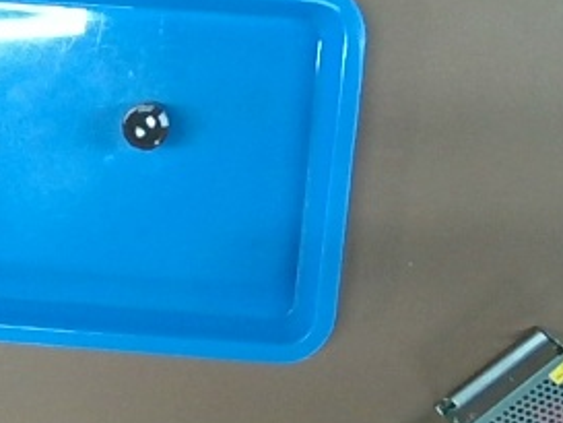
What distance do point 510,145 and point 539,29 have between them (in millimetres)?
83

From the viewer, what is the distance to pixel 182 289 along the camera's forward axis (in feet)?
1.932

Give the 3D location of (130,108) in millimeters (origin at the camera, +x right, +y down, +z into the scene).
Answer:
(-107, -73, 558)

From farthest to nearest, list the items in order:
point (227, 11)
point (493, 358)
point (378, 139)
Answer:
point (493, 358) → point (378, 139) → point (227, 11)

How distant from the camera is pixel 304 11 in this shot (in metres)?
0.544

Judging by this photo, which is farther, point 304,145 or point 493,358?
point 493,358

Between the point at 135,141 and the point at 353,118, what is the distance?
149mm

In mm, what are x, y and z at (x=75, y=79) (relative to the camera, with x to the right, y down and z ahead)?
(-145, -93, 549)

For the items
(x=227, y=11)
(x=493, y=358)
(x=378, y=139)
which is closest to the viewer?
(x=227, y=11)

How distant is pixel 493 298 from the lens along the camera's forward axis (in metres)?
0.621

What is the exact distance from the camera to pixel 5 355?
0.583m

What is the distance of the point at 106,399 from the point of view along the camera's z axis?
59.9 centimetres

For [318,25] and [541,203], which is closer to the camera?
[318,25]

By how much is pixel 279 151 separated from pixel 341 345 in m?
0.154

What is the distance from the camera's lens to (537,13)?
584 millimetres

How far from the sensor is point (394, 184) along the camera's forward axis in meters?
0.595

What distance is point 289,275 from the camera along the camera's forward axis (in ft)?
1.957

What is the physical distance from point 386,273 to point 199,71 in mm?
202

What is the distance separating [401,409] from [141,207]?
25.0 cm

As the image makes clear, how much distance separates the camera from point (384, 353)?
0.619 meters

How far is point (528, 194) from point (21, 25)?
0.383 meters

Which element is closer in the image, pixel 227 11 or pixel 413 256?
pixel 227 11

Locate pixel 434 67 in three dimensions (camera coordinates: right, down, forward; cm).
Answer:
(10.5, -10.2, 58.2)
